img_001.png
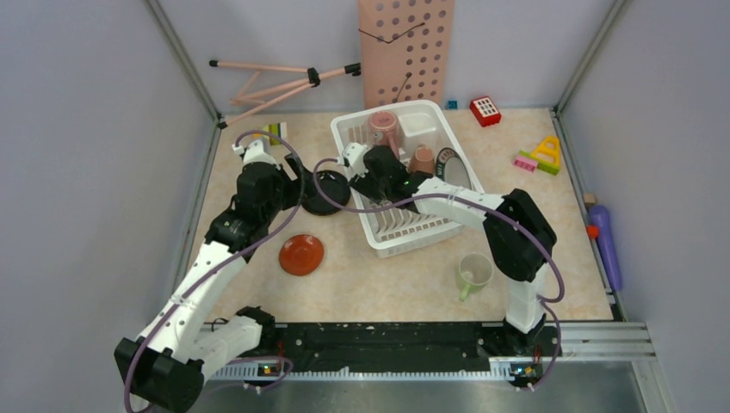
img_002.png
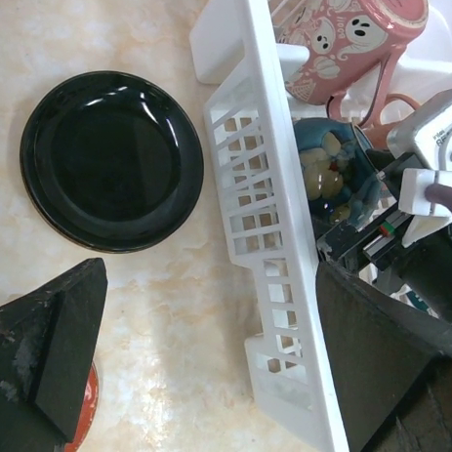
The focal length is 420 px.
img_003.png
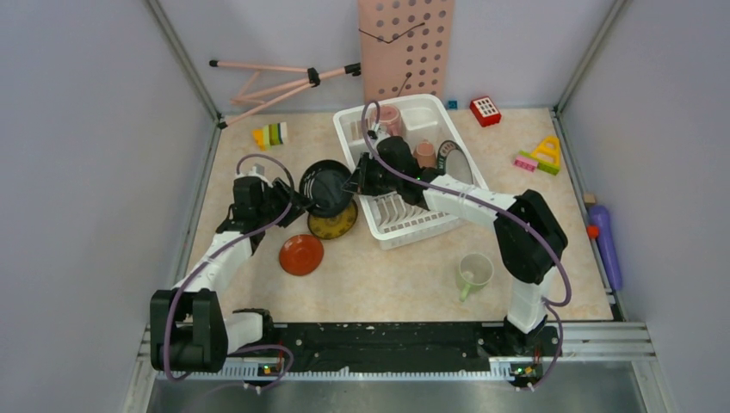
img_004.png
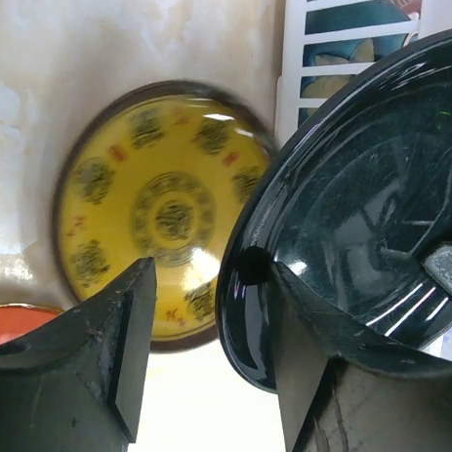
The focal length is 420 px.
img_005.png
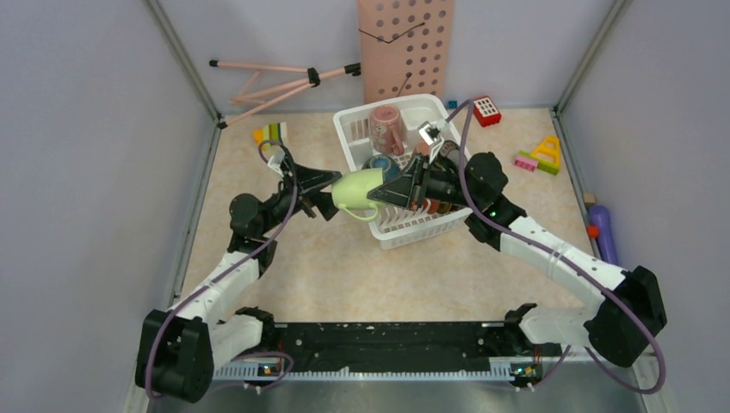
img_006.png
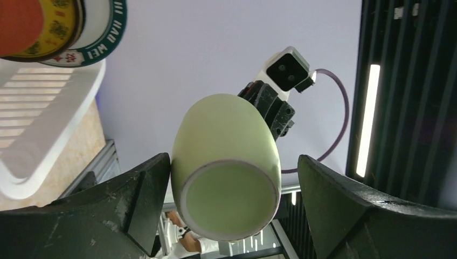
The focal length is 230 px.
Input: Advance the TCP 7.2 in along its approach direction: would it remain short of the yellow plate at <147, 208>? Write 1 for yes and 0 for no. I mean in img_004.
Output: 0
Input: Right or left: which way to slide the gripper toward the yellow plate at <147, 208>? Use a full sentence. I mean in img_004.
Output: To bring the tool in line with the yellow plate at <147, 208>, nudge it left.
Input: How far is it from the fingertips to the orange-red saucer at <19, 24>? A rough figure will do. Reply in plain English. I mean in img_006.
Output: Straight-line range from the fingertips to the orange-red saucer at <19, 24>: 13 in.
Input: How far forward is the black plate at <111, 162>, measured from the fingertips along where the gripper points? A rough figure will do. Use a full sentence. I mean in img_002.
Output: Measured along the approach axis, the fingertips are short of the black plate at <111, 162> by 7 in.
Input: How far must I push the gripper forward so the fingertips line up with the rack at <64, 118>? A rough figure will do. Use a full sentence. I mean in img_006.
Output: Counting only the direction the gripper points, the rack at <64, 118> is ahead of the jaw tips by 4 in.
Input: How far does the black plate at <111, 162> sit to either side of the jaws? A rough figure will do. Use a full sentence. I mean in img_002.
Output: The arm's lateral step to align the jaws with the black plate at <111, 162> is 3 in to the left.
